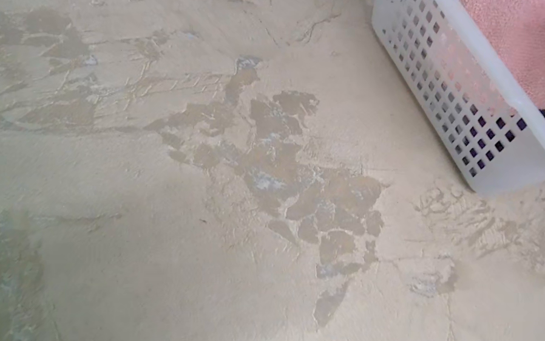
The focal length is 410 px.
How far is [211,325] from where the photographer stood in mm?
237

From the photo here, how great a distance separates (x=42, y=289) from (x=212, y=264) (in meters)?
0.088

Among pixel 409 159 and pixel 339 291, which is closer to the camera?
pixel 339 291

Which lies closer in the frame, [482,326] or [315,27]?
[482,326]

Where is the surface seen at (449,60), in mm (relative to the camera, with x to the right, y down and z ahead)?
(134, -78, 299)

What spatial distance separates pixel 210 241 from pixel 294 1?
0.783ft

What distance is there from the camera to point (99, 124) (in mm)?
282

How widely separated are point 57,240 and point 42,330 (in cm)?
4.6

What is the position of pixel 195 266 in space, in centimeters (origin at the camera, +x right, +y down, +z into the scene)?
(-4.6, 5.5, 25.2)

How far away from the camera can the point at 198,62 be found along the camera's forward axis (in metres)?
0.328

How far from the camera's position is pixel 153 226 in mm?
258

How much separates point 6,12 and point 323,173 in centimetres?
24.3

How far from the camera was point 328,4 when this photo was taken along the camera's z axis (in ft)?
1.321

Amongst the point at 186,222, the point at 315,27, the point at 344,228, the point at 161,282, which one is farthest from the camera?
the point at 315,27

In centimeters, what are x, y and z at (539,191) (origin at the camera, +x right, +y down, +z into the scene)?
(24.9, 1.8, 35.4)

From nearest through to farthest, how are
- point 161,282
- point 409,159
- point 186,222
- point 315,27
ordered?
point 161,282
point 186,222
point 409,159
point 315,27

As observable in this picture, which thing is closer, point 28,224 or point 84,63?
point 28,224

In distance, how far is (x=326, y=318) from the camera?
25.3cm

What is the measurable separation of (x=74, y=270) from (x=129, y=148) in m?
0.079

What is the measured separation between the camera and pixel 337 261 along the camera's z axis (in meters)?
0.274

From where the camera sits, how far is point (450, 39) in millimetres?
290

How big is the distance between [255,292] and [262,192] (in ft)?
0.215

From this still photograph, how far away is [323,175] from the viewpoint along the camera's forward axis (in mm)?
305
